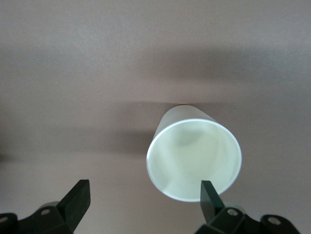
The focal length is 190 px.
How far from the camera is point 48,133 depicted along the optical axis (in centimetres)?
23.5

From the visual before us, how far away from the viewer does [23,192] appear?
0.266 meters

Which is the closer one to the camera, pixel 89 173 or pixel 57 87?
pixel 57 87

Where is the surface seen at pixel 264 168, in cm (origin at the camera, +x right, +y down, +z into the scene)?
(13.9, 6.5, 24.3)

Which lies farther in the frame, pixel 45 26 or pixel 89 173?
pixel 89 173

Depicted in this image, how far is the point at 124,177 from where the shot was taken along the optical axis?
0.253 metres

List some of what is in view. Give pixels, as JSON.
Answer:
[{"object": "cup", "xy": [194, 158]}]

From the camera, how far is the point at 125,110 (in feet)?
0.730

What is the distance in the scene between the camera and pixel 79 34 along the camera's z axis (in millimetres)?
197

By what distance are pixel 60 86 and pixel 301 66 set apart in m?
0.267

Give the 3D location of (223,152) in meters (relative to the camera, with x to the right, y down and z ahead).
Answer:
(0.062, 0.031, 0.177)

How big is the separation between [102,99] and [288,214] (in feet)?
0.983

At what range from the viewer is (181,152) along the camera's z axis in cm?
22.7

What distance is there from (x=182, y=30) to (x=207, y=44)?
0.030 meters

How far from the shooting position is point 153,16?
189 mm

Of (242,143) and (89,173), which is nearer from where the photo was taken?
(242,143)

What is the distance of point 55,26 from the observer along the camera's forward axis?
19.5cm

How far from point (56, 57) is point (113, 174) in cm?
15.8
